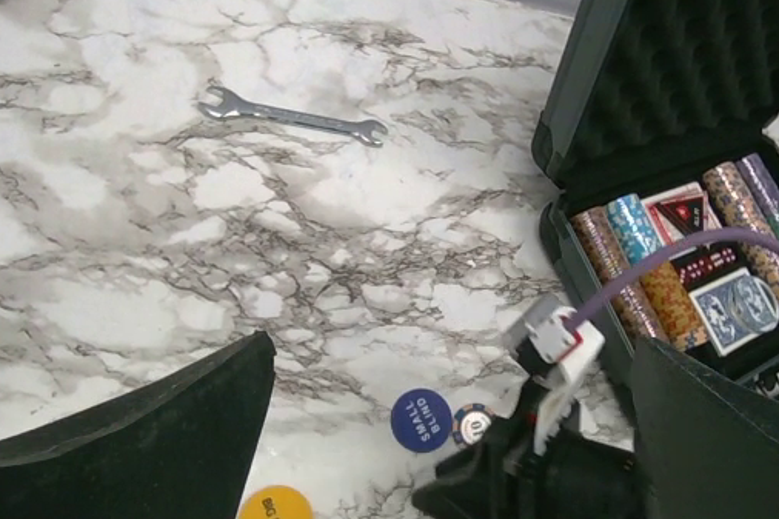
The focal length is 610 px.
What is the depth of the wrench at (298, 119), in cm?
49.0
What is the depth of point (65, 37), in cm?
45.4
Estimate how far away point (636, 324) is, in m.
0.512
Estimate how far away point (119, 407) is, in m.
0.098
